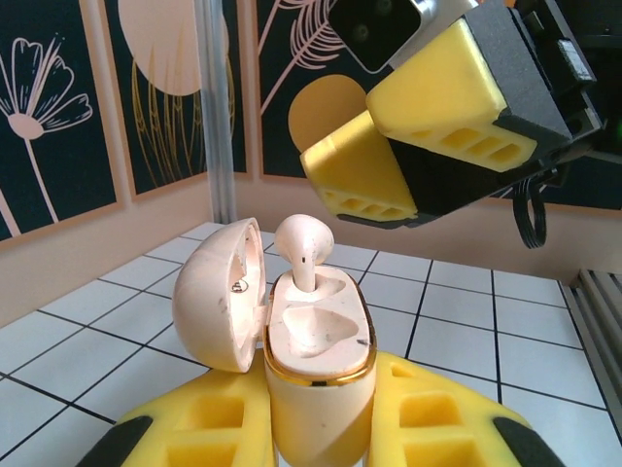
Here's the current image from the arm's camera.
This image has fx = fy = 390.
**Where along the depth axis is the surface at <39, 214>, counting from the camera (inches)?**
20.7 inches

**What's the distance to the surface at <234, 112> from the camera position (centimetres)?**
82.8 centimetres

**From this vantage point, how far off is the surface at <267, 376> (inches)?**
2.8 inches

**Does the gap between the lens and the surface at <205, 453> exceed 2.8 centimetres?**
yes

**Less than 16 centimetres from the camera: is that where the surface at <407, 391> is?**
yes

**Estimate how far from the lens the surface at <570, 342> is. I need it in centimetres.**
47.7 centimetres

